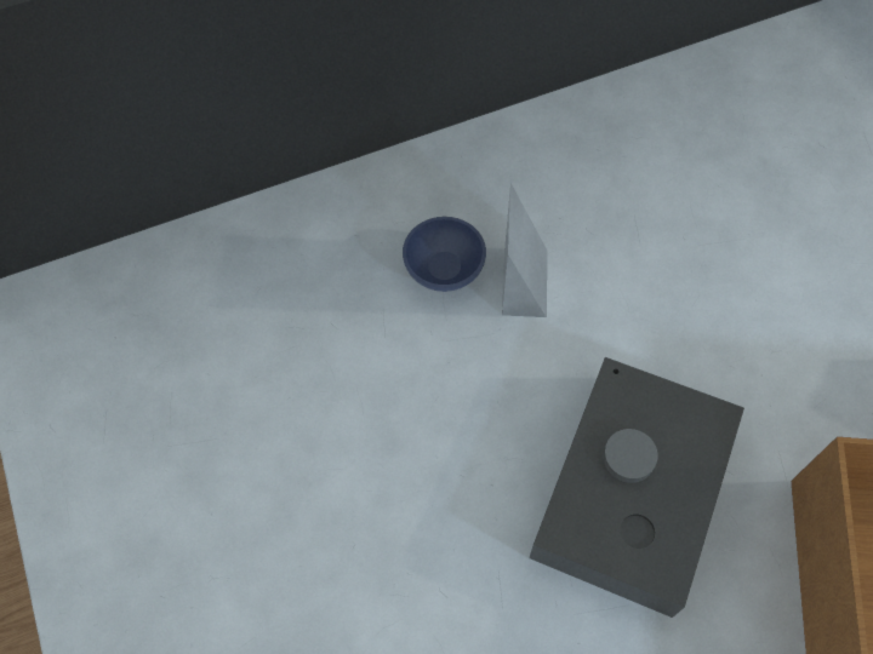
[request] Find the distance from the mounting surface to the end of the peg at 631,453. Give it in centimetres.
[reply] 1.2
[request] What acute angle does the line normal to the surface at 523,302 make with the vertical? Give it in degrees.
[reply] 90
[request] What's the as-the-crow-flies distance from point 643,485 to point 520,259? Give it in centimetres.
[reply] 23.8
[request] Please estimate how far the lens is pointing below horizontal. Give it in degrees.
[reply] 63
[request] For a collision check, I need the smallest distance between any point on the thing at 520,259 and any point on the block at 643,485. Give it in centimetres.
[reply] 8.3
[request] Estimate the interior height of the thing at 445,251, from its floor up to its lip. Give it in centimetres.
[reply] 2.8
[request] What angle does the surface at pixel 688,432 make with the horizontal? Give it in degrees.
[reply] 0
